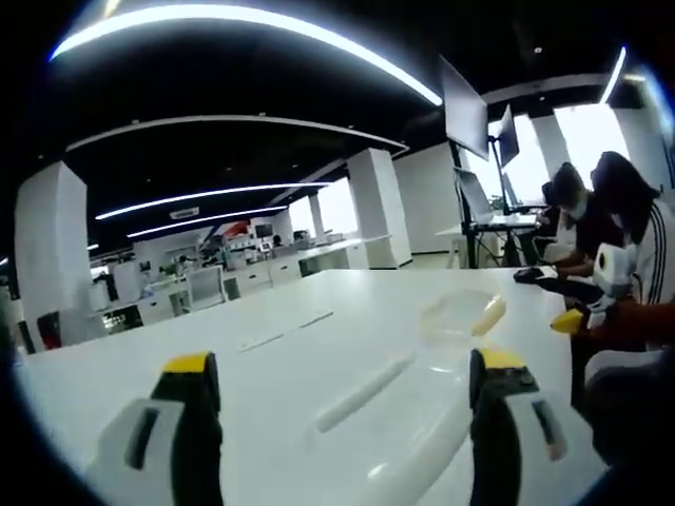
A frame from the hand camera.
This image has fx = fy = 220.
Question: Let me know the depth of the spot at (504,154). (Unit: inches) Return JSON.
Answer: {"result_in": 47.6}

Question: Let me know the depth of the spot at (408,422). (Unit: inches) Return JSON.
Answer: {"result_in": 7.4}

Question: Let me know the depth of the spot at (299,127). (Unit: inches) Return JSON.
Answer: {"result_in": 116.0}

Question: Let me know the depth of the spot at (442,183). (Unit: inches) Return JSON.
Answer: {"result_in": 175.8}

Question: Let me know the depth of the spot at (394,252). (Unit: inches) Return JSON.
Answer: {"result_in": 173.7}

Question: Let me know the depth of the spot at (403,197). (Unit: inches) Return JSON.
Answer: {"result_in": 206.3}

